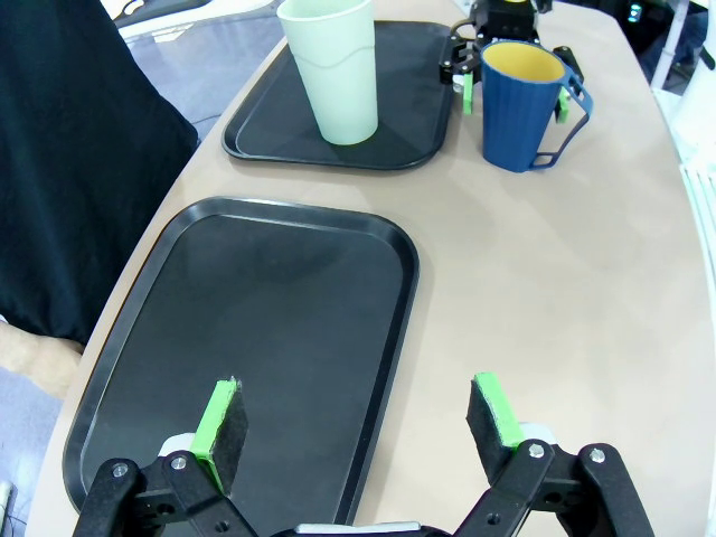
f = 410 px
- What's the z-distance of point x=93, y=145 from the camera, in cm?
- Around 37 cm.
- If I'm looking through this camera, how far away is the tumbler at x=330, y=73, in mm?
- Roughly 343 mm.
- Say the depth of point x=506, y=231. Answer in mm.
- Approximately 352 mm.
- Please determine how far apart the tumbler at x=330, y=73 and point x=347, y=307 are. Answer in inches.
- About 8 in, straight-line.
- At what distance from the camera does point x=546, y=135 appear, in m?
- Estimated at 0.41 m.
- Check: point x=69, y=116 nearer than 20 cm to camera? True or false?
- False
